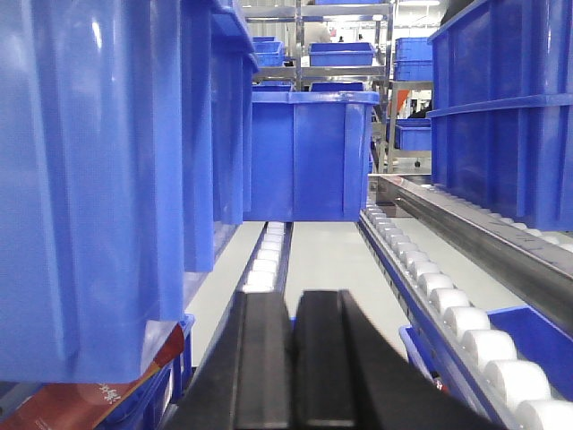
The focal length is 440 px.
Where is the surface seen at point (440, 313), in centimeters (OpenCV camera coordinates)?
(12.2, 9.2, 36.1)

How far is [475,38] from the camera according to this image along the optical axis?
0.734 meters

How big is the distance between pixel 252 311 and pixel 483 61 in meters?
0.731

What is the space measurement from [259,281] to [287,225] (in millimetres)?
217

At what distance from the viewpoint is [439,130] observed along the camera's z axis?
86.3cm

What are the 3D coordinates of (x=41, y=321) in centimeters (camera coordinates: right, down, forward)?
(-9.8, 4.8, 17.8)

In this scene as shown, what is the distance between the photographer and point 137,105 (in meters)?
0.187

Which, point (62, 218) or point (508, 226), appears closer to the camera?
point (62, 218)

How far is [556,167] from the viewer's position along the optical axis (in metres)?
0.568

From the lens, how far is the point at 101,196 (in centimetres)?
17.9

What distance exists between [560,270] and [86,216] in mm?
370

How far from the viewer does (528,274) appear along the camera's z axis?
421mm

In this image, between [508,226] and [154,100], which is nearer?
[154,100]

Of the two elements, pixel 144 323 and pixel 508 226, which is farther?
pixel 508 226

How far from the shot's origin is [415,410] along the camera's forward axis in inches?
2.60

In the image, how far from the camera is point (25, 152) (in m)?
0.167

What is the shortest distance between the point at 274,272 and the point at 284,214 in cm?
19.6

